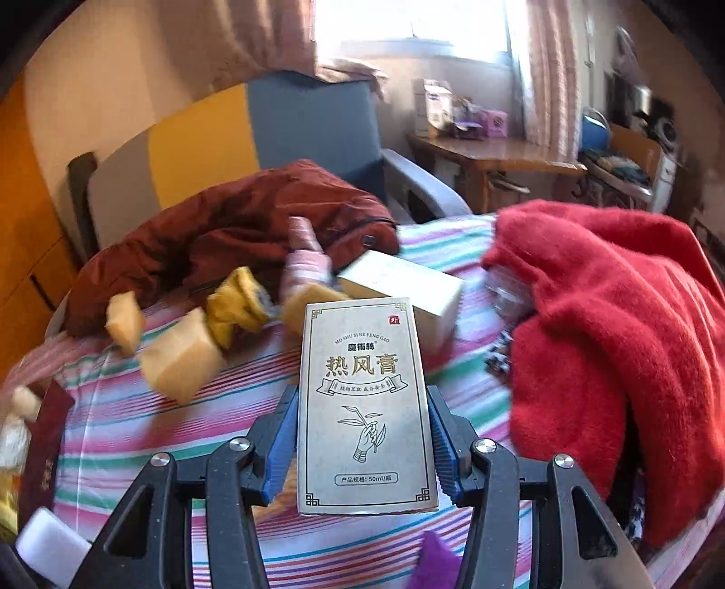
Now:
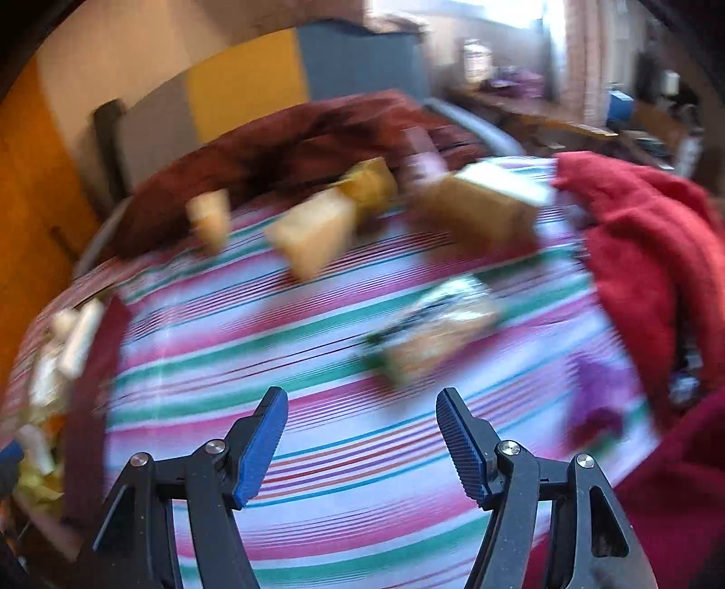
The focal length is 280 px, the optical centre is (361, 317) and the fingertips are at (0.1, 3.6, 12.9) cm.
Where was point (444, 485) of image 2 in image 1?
out of view
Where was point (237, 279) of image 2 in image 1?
[137, 389]
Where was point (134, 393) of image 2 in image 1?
[66, 476]
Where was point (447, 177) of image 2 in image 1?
[312, 286]
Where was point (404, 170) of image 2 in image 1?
[284, 272]
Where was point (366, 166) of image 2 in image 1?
[233, 279]
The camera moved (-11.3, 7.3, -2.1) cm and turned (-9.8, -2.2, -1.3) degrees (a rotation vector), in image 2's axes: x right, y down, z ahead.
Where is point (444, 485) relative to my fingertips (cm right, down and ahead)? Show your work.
In image 1: out of view, so can't triangulate
Estimated depth ≈ 13.7 cm
Right of the camera ≈ 4.9 cm
Down from the camera ≈ 9.9 cm
From the fingertips = (right, down, depth) - fingertips = (4.9, 9.9, 13.7) - (0.1, 3.6, 12.9) = (4.8, 6.3, 0.8) cm
Would the fingertips close on that exact spot? no
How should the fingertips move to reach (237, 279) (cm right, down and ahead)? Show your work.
In image 1: (137, 389)
Lens distortion: too large to triangulate
Estimated depth ≈ 26.8 cm
Right of the camera ≈ -12.9 cm
Down from the camera ≈ -3.9 cm
From the fingertips = (right, down, depth) - fingertips = (-12.9, -3.9, 26.8) - (0.1, 3.6, 12.9) = (-13.0, -7.5, 13.9) cm
Would the fingertips close on that exact spot? no
